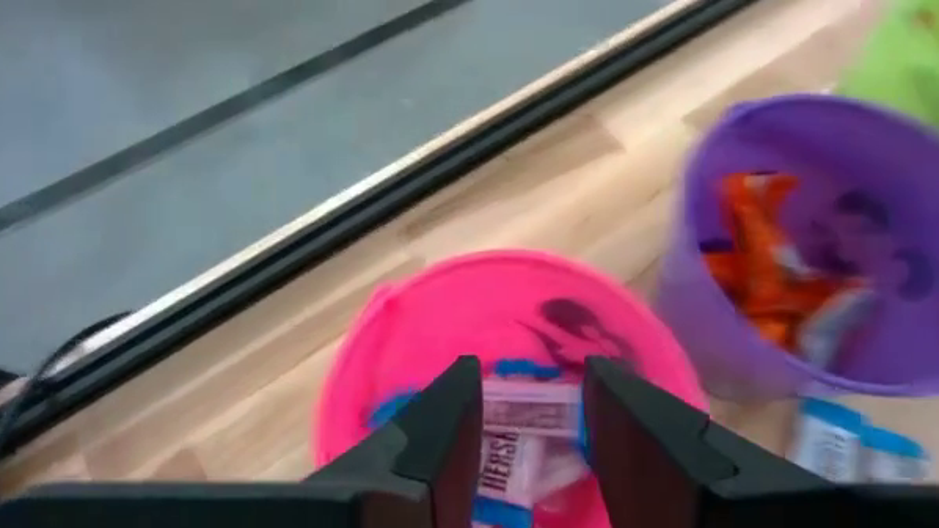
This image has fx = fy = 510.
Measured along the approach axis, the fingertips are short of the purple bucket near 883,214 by 6.7 inches.
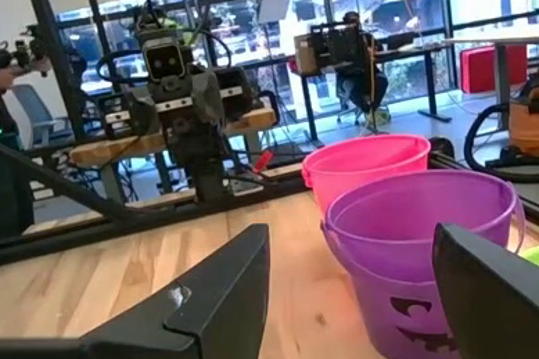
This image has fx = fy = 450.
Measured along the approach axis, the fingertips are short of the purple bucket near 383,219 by 11.1 inches.
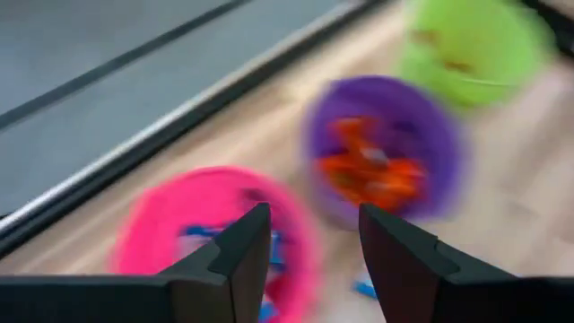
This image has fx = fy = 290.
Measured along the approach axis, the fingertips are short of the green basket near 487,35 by 12.1 inches.
